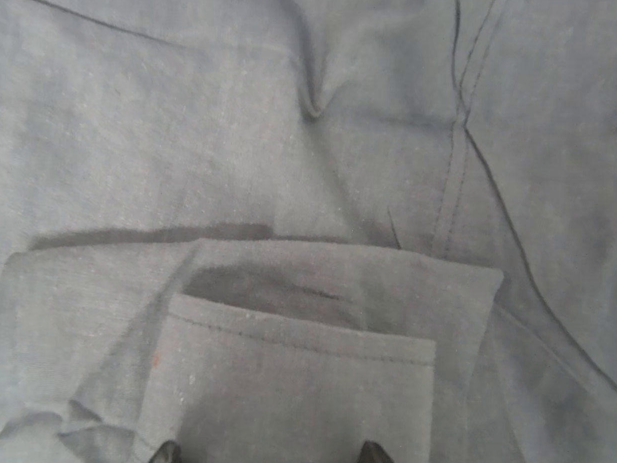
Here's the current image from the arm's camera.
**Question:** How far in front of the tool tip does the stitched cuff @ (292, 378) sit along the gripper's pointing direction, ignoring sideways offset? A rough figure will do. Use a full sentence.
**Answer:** In the pointing direction, the distance still to close between the jaws and the stitched cuff @ (292, 378) is 1 cm.

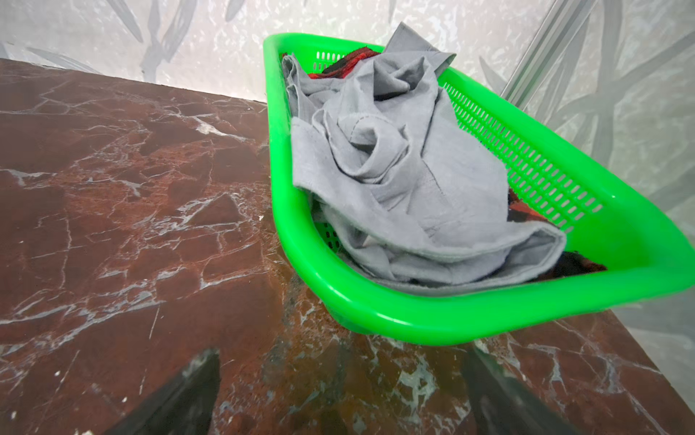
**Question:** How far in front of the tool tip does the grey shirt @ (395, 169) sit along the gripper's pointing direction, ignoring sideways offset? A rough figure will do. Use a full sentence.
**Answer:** In the pointing direction, the distance still to close between the jaws and the grey shirt @ (395, 169) is 8 cm.

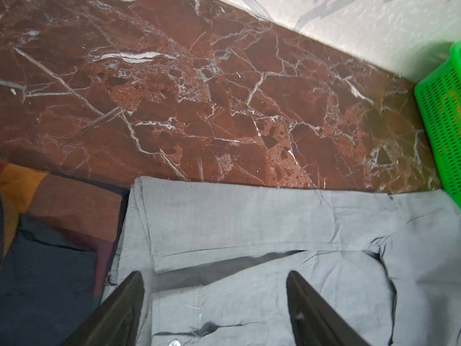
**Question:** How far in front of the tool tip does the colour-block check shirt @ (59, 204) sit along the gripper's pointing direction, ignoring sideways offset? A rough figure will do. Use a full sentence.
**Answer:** In the pointing direction, the distance still to close between the jaws and the colour-block check shirt @ (59, 204) is 11 cm.

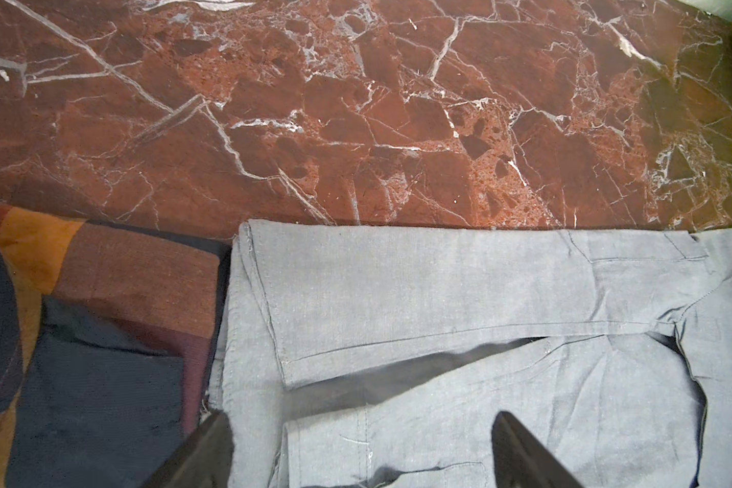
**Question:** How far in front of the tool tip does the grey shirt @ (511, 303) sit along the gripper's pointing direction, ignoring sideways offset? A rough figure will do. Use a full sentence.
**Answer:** In the pointing direction, the distance still to close between the jaws and the grey shirt @ (511, 303) is 17 cm.

